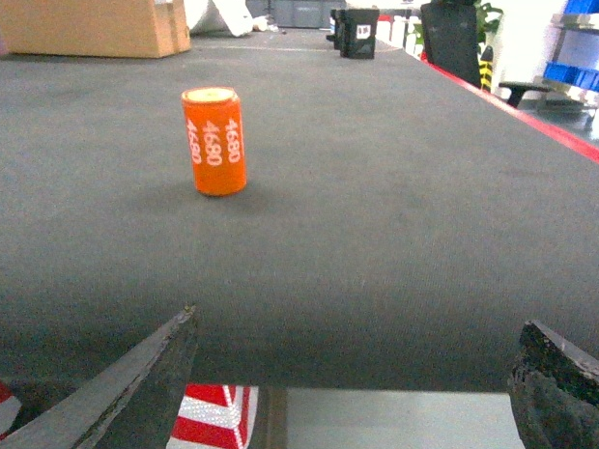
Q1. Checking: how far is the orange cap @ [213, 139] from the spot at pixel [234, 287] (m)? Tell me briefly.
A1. Going straight from the orange cap @ [213, 139] to the spot at pixel [234, 287] covers 0.128 metres.

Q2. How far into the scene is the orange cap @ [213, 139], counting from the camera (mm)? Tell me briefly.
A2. Along the camera's viewing axis, the orange cap @ [213, 139] is 307 millimetres out.

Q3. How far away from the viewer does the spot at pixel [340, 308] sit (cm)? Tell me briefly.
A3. The camera is separated from the spot at pixel [340, 308] by 23.4 centimetres.

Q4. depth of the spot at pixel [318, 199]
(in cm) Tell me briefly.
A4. From the lens, the spot at pixel [318, 199] is about 33.3 centimetres away.

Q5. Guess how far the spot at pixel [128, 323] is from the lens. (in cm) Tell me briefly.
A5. The z-distance from the camera to the spot at pixel [128, 323] is 23.1 centimetres.

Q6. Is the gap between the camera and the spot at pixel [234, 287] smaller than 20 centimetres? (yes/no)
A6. No

